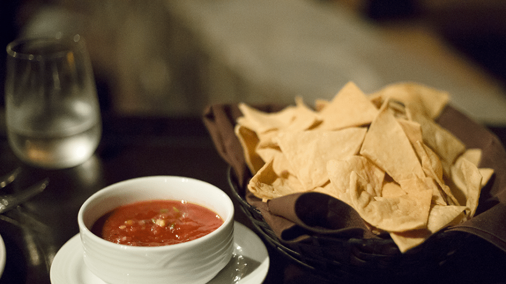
The drinking glass is roughly 3.8in across.
Out of the pile of tortilla chips and the drinking glass, the one that is bigger in person is the pile of tortilla chips.
Comparing how far the drinking glass and the brown cloth napkin are from the camera, the nearer is the brown cloth napkin.
The distance between the lens and the white ceramic bowl is 19.7in.
